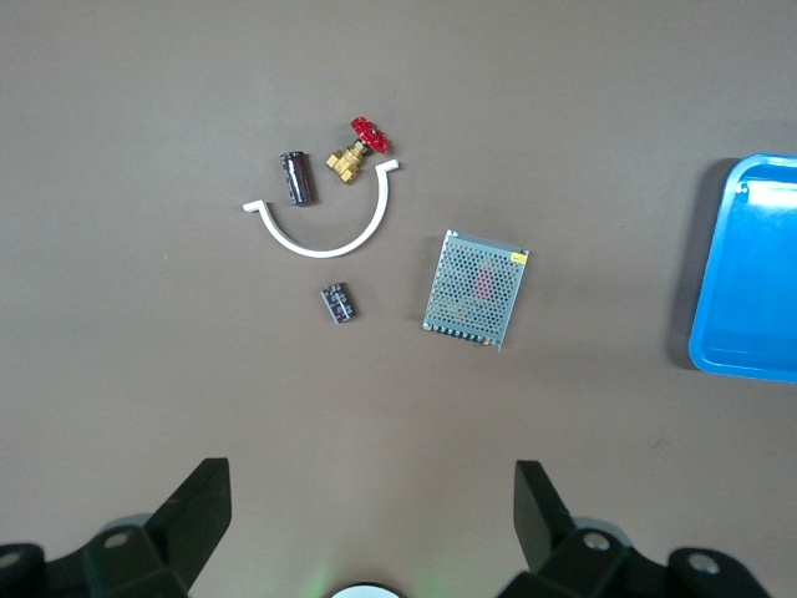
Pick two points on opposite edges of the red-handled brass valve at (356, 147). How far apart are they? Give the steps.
True size ≈ 7.3 cm
Edge pixels: (333, 171), (376, 128)
Apparent size = sqrt((376 - 333)^2 + (171 - 128)^2) = 61 px
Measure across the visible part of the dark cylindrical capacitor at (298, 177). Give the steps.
True size ≈ 6.3 cm
Edge pixels: (292, 152), (305, 204)
Apparent size = sqrt((305 - 292)^2 + (204 - 152)^2) = 54 px
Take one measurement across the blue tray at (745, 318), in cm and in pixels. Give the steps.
True size ≈ 26.0 cm
Edge pixels: (742, 160), (742, 375)
Apparent size = 375 - 160 = 215 px
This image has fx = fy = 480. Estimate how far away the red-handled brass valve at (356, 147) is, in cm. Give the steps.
Depth = focal length * true size / apparent size = 480 * 7.3 / 61 = 57.4 cm
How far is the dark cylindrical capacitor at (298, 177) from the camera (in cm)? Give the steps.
Depth = focal length * true size / apparent size = 480 * 6.3 / 54 = 56.0 cm
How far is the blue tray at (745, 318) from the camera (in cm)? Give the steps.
Depth = focal length * true size / apparent size = 480 * 26.0 / 215 = 58.0 cm
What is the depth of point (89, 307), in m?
0.66
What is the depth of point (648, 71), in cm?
56.2
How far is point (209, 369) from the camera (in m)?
0.66
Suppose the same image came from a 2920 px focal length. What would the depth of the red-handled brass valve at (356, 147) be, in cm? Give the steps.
Depth = focal length * true size / apparent size = 2920 * 7.3 / 61 = 349.4 cm
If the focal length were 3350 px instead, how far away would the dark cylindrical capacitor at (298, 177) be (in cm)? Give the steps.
Depth = focal length * true size / apparent size = 3350 * 6.3 / 54 = 390.8 cm
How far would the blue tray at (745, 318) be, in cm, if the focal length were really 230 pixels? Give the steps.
Depth = focal length * true size / apparent size = 230 * 26.0 / 215 = 27.8 cm
